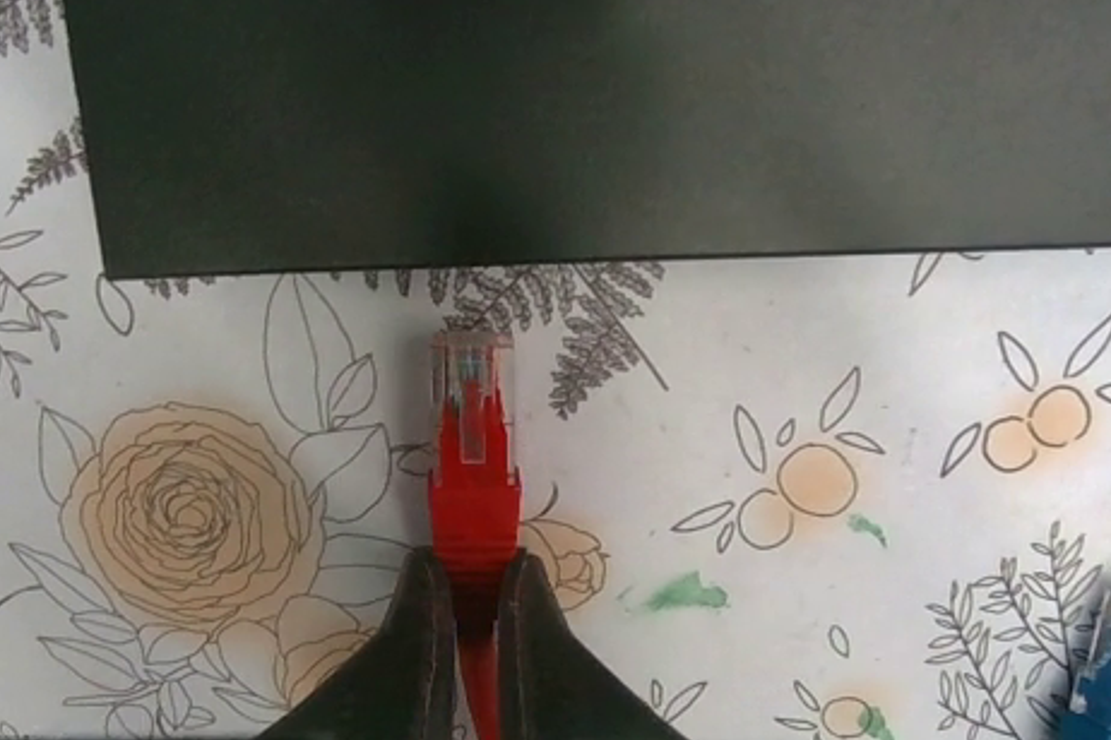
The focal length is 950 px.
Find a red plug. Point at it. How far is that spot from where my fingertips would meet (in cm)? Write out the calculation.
Where the fingertips would meet: pixel (482, 579), depth ~ 14.9 cm
Red plug: pixel (472, 488), depth ~ 13.2 cm
Ahead = object depth - fingertip depth = 13.2 - 14.9 = -1.7 cm
Right of the fingertips ~ -0.1 cm
Down from the fingertips ~ -1.5 cm
Distance = sqrt(ahead**2 + right**2 + down**2) = sqrt((-1.7)**2 + (-0.1)**2 + (-1.5)**2) = 2.3 cm
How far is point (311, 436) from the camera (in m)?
0.146
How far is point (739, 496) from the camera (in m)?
0.146
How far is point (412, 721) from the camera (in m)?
0.083
